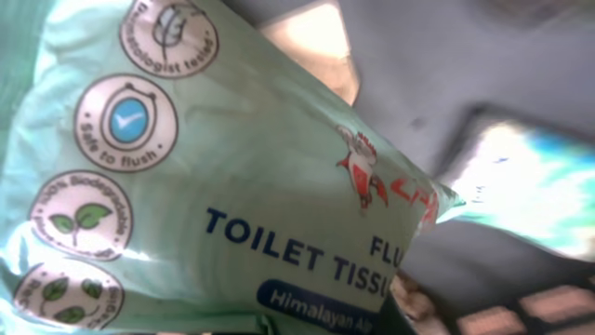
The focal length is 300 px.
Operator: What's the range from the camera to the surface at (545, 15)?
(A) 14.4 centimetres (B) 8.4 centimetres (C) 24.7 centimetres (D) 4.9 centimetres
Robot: A
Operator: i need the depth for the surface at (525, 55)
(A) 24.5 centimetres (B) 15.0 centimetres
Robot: B
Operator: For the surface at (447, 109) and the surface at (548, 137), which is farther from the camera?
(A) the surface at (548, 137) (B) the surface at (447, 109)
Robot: B
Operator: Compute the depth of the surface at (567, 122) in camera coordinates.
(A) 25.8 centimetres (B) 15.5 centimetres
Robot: B
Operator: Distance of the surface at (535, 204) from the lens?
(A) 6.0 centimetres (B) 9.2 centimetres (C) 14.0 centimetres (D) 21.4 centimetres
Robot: C
